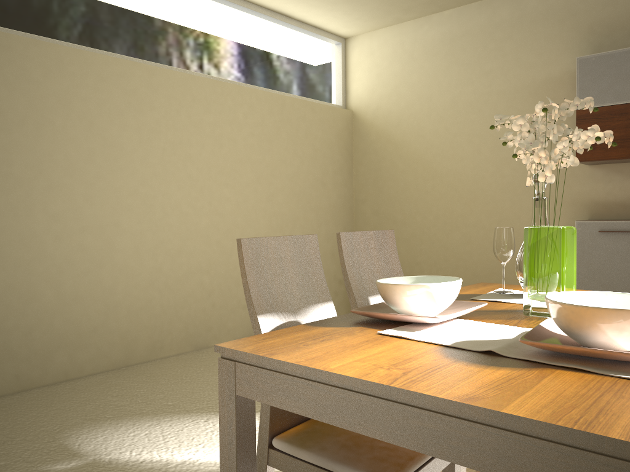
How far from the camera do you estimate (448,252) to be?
5.21 metres

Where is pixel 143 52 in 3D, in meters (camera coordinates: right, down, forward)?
(-1.29, -1.39, 4.12)

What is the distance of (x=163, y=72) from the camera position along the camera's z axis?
4.12 metres

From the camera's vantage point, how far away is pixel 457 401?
842 mm

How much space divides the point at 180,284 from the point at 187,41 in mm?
1960

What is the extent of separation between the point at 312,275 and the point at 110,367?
104 inches

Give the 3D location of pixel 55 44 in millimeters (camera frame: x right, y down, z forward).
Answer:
(-1674, -1234, 3513)

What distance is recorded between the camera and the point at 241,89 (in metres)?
4.70

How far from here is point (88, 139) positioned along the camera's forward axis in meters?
3.69

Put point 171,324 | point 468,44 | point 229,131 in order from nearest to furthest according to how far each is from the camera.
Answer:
point 171,324
point 229,131
point 468,44

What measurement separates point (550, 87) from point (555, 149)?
3505mm

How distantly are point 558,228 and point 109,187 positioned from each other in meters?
3.16

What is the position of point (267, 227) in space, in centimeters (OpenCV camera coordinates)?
(-43, -8, 496)

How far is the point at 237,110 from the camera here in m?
4.68

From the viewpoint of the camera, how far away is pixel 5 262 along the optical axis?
3311mm

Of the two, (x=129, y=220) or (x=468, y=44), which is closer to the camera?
(x=129, y=220)

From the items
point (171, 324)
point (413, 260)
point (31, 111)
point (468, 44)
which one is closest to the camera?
point (31, 111)

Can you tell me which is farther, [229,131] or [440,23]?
[440,23]

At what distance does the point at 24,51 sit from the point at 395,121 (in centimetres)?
340

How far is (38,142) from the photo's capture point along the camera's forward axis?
3.45 m

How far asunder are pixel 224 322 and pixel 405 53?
10.4ft

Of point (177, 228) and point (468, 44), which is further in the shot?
point (468, 44)

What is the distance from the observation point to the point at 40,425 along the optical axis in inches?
112
